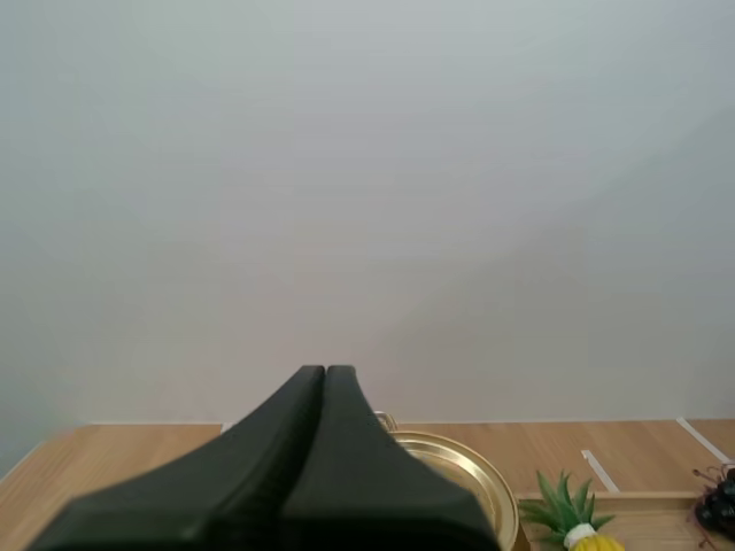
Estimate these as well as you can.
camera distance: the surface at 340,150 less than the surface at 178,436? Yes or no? yes
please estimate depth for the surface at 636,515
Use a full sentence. From the lens, the surface at 636,515 is about 44.1 cm away.
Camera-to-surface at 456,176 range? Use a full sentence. In this image, the depth of the surface at 456,176 is roughly 48.7 cm.
